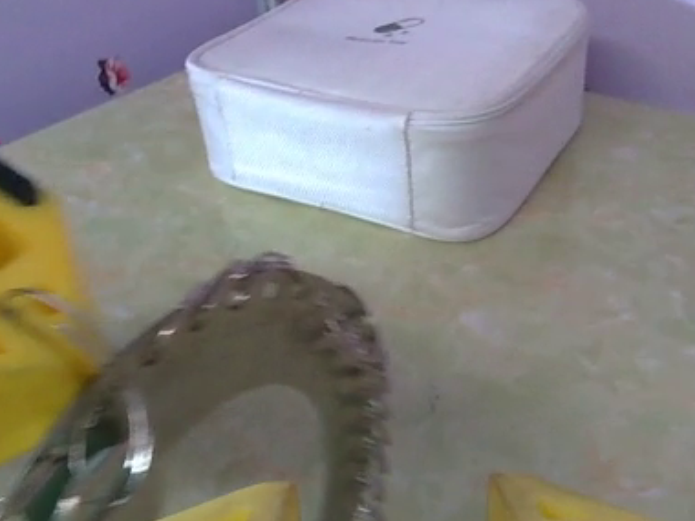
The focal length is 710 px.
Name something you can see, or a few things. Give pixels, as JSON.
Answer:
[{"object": "keyring", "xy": [337, 351]}]

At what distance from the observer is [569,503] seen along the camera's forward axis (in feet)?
0.267

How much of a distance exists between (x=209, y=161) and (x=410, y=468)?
31.7 cm

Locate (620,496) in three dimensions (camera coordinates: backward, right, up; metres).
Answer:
(-0.307, 0.119, -0.102)

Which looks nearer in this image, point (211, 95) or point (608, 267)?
point (608, 267)

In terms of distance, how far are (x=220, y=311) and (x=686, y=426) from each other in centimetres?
27.3

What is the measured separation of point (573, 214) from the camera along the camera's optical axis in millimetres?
475

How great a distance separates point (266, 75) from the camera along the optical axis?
48.8 cm

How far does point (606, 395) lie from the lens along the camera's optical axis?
1.152 ft

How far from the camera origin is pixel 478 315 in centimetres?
40.8

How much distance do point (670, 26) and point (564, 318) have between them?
0.324 metres

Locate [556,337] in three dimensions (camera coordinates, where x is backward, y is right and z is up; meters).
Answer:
(-0.387, 0.115, -0.042)

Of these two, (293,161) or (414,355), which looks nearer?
(414,355)

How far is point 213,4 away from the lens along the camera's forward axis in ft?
2.822

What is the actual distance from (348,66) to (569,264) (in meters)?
0.199

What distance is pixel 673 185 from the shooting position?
490mm

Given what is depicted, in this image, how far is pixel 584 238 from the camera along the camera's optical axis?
45.4 centimetres

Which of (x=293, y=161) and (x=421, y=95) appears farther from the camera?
(x=293, y=161)
